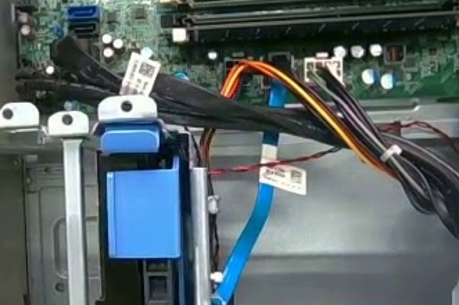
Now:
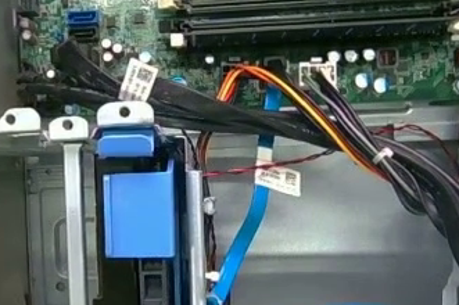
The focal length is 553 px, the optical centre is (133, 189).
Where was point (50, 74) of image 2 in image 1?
[49, 70]
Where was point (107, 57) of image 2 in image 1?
[108, 53]
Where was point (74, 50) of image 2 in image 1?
[73, 45]
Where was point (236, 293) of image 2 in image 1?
[240, 294]
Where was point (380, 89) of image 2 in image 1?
[387, 85]
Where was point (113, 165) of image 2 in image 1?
[116, 162]
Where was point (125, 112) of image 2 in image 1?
[127, 107]
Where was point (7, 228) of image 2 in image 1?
[5, 227]
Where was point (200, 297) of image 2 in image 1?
[204, 298]
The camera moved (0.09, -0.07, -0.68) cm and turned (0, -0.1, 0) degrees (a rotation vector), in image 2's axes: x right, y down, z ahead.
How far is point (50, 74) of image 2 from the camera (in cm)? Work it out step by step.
In image 1: (49, 70)
Lens distortion: small
With the camera's turn undone = (49, 70) rotated by (0, 0.1, 0) degrees = (50, 70)
Shift in y = 70 - 74 = -4 px, too small to triangulate
Depth ≈ 30.3 cm
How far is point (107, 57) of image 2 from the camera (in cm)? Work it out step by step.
In image 1: (108, 53)
Lens distortion: small
With the camera's turn undone = (108, 53) rotated by (0, 0.1, 0) degrees = (109, 53)
Shift in y = 53 - 57 = -4 px, too small to triangulate
Depth ≈ 30.3 cm
